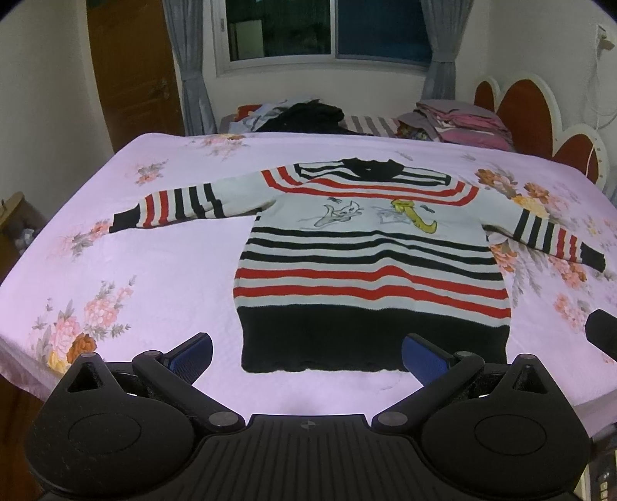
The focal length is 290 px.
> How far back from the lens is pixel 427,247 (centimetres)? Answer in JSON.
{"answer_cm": 45.5}
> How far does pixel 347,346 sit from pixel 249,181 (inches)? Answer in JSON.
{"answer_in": 17.7}
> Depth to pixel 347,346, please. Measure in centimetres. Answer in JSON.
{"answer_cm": 33.3}
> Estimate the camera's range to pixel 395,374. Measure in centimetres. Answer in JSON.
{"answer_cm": 30.5}
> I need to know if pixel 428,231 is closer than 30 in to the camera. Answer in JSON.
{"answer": true}
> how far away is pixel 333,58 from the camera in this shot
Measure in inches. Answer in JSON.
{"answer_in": 67.8}
